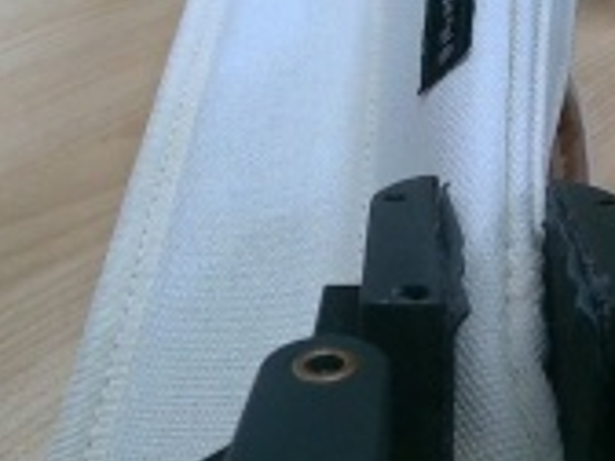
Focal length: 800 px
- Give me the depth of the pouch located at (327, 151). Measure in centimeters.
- 20.5 centimeters or so.
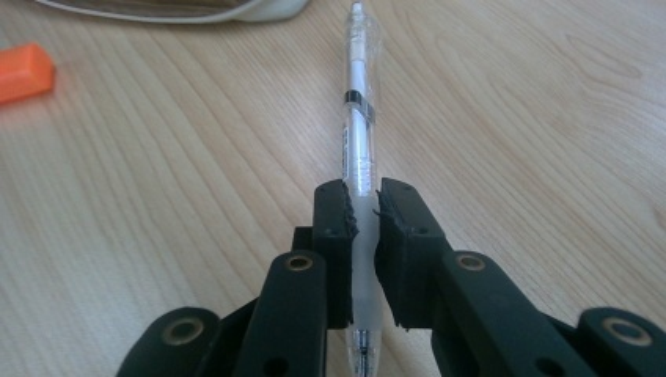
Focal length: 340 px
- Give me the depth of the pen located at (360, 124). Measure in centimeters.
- 10.0 centimeters or so.
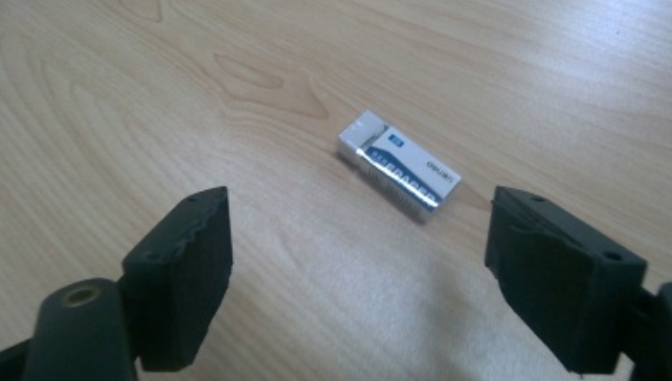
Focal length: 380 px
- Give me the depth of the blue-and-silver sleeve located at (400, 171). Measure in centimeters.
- 12.9 centimeters or so.
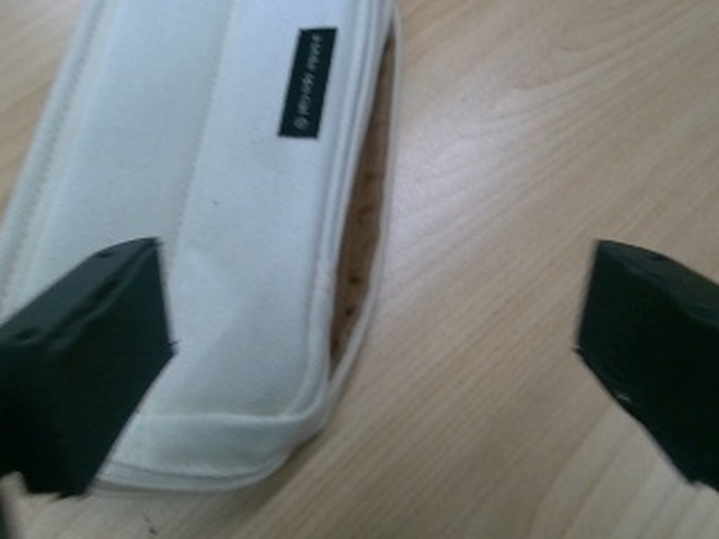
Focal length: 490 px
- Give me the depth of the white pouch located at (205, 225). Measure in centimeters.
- 17.9 centimeters or so.
